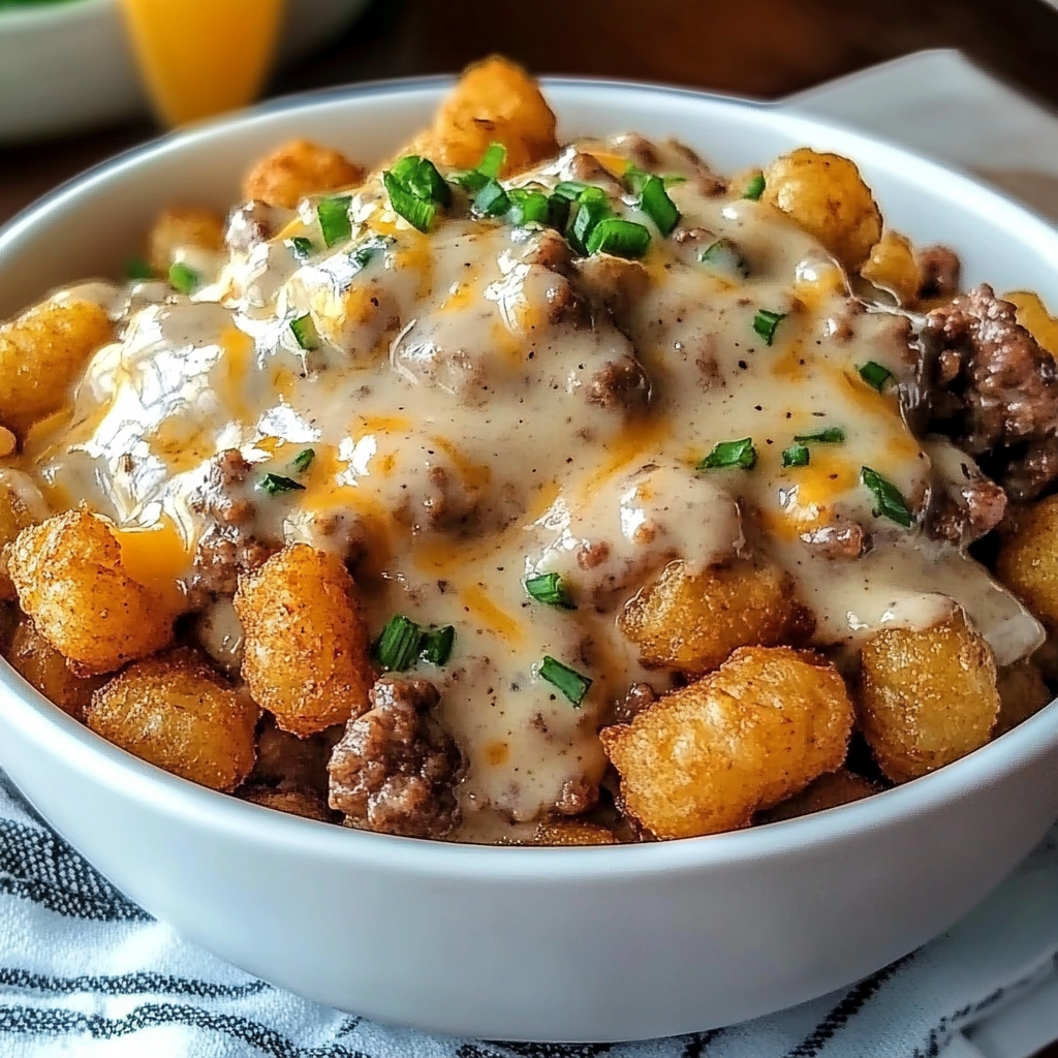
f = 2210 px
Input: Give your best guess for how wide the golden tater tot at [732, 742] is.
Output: 17 mm
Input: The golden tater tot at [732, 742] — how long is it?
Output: 30 mm
